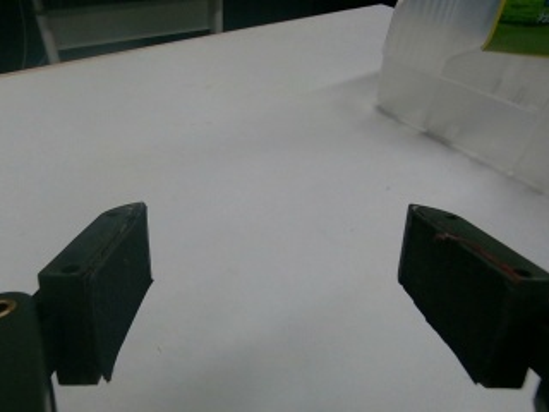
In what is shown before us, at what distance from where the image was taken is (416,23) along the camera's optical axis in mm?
312

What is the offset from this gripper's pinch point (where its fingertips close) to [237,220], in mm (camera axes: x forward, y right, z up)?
(121, -23, -2)

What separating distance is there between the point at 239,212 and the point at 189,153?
0.244ft

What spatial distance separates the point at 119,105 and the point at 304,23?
0.329 meters

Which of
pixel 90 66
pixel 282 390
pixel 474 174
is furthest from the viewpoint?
pixel 90 66

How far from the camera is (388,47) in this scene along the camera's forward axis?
1.083ft

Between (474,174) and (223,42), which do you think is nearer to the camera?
(474,174)

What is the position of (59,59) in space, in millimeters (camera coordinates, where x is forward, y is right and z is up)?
(1460, -893, 609)

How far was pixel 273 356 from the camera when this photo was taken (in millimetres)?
174

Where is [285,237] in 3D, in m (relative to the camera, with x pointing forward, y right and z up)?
(0.229, 0.006, -0.019)

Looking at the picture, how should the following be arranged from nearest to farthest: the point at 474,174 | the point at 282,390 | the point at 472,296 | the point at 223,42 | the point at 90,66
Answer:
1. the point at 472,296
2. the point at 282,390
3. the point at 474,174
4. the point at 90,66
5. the point at 223,42

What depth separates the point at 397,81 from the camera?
333 mm

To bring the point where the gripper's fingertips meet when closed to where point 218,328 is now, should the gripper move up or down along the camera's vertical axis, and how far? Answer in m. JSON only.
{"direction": "down", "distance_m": 0.052}

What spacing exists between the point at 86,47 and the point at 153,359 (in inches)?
67.24

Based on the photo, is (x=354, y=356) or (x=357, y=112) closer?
(x=354, y=356)

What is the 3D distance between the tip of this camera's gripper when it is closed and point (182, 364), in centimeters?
9.2

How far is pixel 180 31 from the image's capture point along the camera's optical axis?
1705 mm

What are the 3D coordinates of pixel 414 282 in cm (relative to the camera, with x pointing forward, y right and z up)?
(10.0, 3.6, -2.0)

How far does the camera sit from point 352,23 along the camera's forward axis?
56.1cm

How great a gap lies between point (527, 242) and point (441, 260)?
0.199 metres

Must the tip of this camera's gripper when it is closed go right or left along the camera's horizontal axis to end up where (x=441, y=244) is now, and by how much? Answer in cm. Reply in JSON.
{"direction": "right", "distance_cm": 3.9}

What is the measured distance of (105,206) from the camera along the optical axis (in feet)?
0.760

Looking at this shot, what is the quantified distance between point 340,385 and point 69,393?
0.117 metres

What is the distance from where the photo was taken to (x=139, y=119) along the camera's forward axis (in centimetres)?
31.2

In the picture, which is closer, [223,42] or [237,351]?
[237,351]

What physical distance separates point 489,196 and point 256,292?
18.9 cm

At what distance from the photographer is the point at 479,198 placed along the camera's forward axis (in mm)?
276
